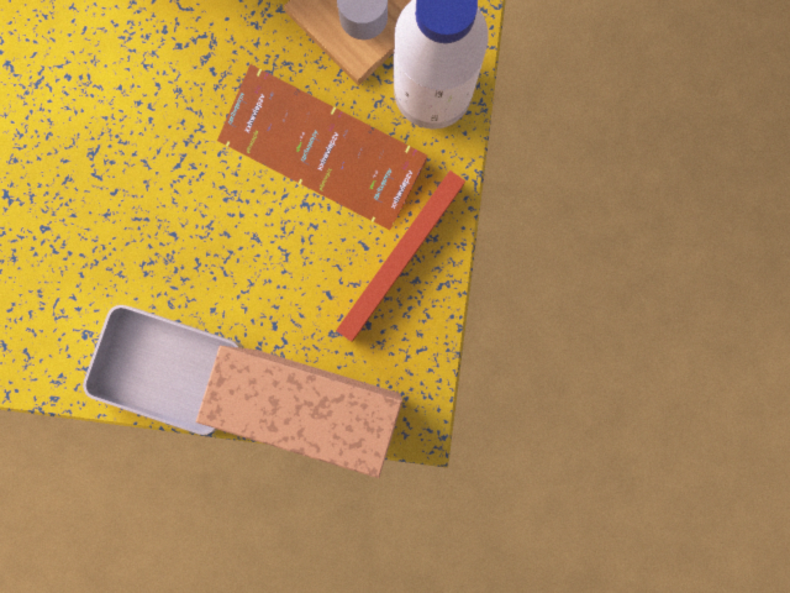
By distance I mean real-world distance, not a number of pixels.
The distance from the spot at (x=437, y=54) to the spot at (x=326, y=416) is 7 inches.
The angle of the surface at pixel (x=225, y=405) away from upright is 90 deg.
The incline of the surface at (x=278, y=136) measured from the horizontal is 18 deg.
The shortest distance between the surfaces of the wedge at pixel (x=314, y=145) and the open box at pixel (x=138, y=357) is 4 inches.
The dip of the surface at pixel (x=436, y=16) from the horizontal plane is 0 deg.
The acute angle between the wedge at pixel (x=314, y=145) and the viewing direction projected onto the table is 67 deg.
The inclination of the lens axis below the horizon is 86 deg.
